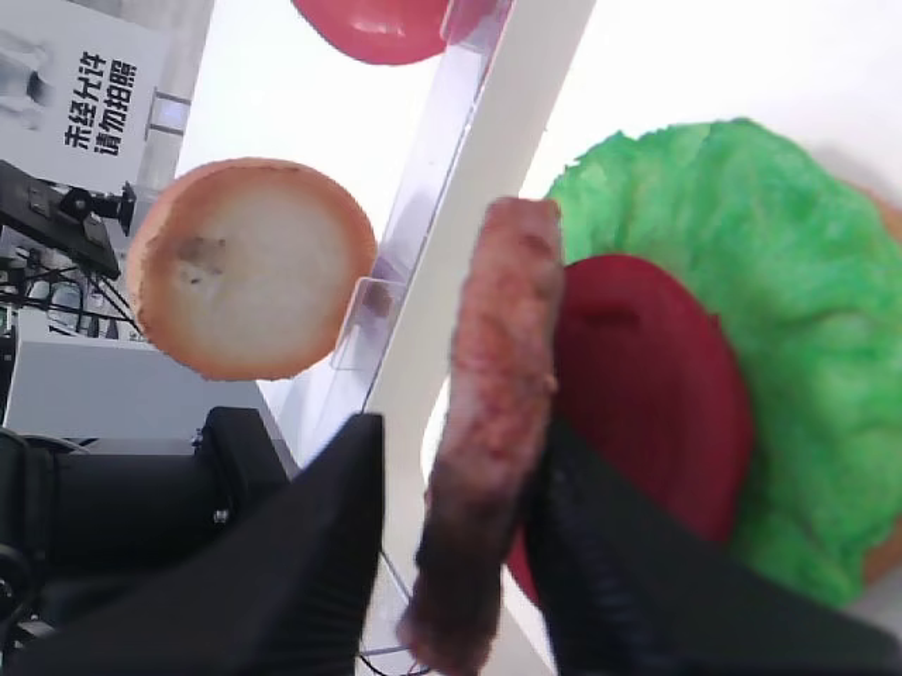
<question>Is the patty at (493,424) left or right of the gripper, and by how much (cm)?</question>
<answer>right by 0.6cm</answer>
